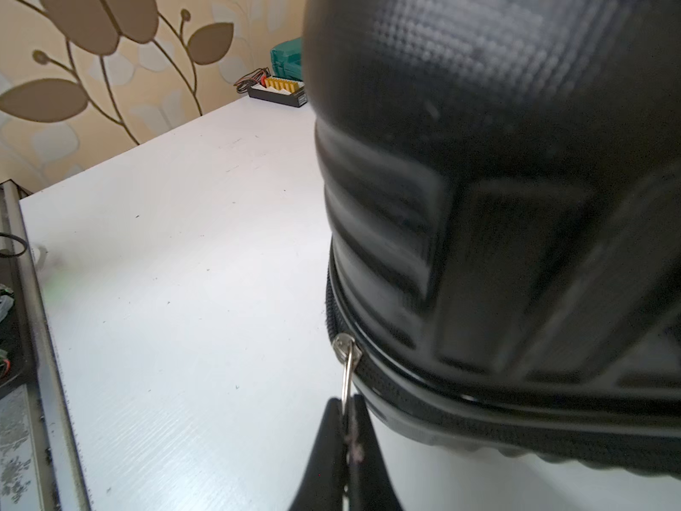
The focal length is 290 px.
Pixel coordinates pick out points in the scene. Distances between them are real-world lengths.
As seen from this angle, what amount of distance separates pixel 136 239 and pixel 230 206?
0.379ft

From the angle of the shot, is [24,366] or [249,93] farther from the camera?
[249,93]

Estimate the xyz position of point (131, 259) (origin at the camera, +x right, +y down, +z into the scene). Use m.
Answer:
(-0.237, 0.004, 0.321)

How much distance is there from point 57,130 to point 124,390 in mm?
505

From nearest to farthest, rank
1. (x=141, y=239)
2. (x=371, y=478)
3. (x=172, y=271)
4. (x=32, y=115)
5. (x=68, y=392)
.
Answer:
1. (x=371, y=478)
2. (x=68, y=392)
3. (x=172, y=271)
4. (x=141, y=239)
5. (x=32, y=115)

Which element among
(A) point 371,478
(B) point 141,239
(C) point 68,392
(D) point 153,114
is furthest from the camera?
(D) point 153,114

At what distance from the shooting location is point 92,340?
0.259 m

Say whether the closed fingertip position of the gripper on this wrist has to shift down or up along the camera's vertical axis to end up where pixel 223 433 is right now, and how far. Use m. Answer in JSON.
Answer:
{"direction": "down", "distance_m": 0.065}

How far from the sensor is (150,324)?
0.861 feet

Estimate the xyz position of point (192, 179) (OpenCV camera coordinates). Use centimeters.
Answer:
(-21.7, -10.4, 41.6)

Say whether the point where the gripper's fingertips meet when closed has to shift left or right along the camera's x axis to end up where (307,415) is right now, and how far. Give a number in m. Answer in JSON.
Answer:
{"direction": "left", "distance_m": 0.023}

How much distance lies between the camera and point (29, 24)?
1.360ft

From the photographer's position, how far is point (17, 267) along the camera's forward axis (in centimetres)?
32.4

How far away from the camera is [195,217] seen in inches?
14.06

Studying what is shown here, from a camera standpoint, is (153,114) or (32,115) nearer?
(32,115)

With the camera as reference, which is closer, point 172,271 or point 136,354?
point 136,354

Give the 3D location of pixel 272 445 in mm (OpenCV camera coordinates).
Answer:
(-45, 117, 190)

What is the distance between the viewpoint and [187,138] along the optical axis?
508mm

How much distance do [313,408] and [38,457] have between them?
199 millimetres

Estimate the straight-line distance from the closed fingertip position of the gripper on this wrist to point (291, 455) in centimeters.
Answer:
11.8

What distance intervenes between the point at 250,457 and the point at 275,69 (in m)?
0.619

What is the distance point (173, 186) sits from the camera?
1.346 ft

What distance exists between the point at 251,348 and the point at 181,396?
0.191 feet

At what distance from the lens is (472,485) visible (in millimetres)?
167

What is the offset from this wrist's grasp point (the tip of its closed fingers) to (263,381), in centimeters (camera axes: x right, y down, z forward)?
(-5.8, 4.0, 12.2)

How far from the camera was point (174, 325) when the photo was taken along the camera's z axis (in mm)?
259

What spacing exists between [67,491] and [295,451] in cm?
15.1
